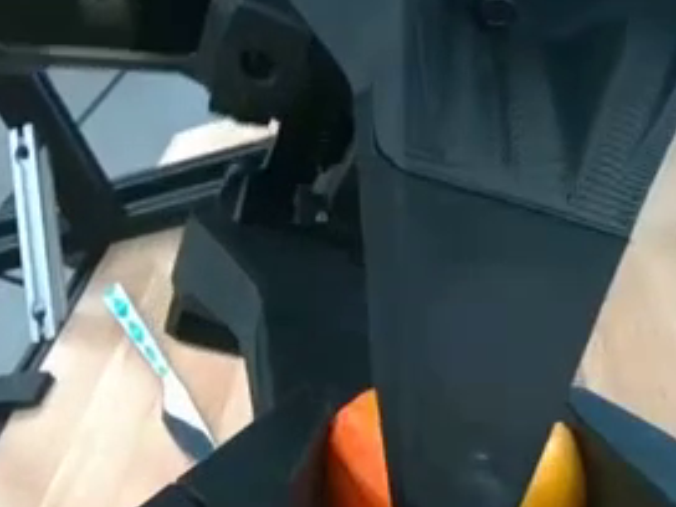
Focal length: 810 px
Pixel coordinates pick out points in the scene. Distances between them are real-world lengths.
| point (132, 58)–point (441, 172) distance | 9.6 centimetres |
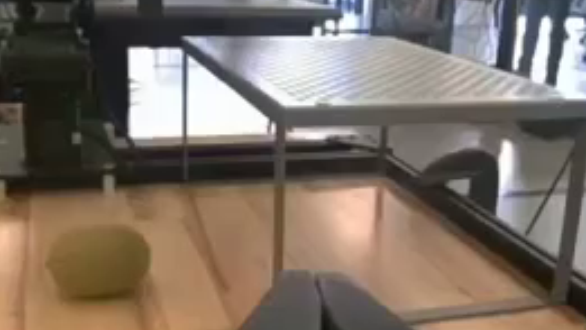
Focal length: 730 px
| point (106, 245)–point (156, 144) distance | 32.1 centimetres |
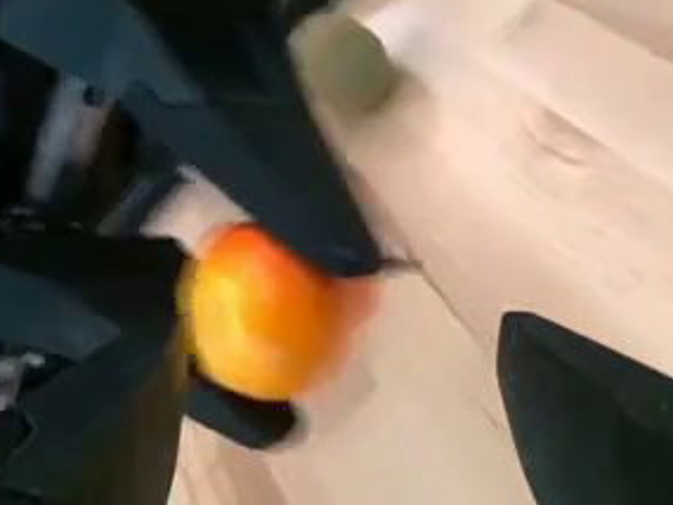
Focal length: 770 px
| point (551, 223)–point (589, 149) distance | 3.5 centimetres |
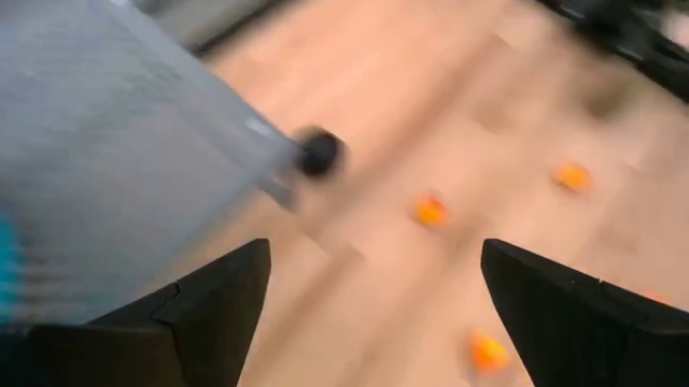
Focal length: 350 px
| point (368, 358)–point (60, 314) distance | 26.3 centimetres |
